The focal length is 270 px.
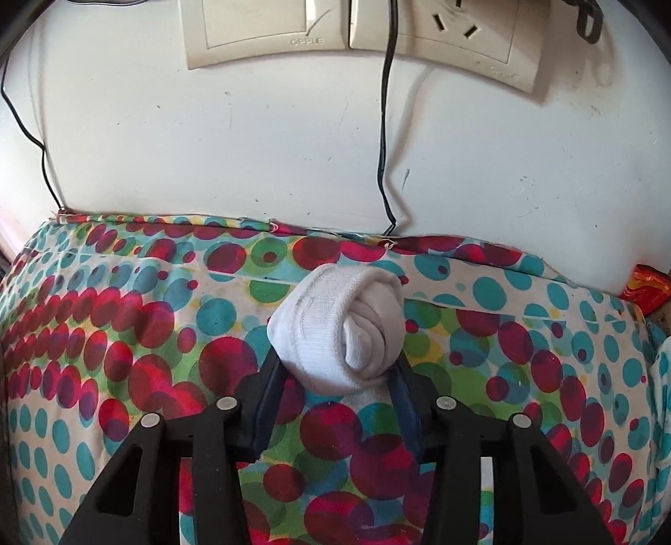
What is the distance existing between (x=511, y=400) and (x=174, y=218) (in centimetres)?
26.3

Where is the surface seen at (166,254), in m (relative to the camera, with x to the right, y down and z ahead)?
(-0.124, -0.015, 0.167)

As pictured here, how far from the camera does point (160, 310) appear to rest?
138mm

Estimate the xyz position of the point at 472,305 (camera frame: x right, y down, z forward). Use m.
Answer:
(0.081, 0.019, 0.142)

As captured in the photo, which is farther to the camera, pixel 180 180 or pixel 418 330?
pixel 180 180

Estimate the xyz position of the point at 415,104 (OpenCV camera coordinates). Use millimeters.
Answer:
(37, -80, 104)

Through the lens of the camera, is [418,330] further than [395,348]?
Yes

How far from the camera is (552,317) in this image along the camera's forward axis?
135 millimetres

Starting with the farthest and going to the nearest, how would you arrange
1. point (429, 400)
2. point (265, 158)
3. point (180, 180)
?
point (180, 180) → point (265, 158) → point (429, 400)

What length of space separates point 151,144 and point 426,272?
0.673ft

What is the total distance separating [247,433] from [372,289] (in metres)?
0.064

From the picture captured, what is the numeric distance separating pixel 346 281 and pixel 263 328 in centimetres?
6.4

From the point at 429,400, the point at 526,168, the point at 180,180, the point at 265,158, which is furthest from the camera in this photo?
the point at 180,180

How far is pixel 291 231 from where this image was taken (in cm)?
17.8

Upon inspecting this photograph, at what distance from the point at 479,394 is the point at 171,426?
13.3 cm

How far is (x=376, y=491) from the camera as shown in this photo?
84 millimetres

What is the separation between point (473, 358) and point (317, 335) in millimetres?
90

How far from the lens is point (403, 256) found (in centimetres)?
16.2

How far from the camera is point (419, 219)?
15.9 centimetres

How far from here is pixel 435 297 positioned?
0.145 meters

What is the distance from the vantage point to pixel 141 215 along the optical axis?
0.196 m

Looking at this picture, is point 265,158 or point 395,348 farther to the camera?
point 265,158

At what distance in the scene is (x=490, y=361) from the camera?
120mm
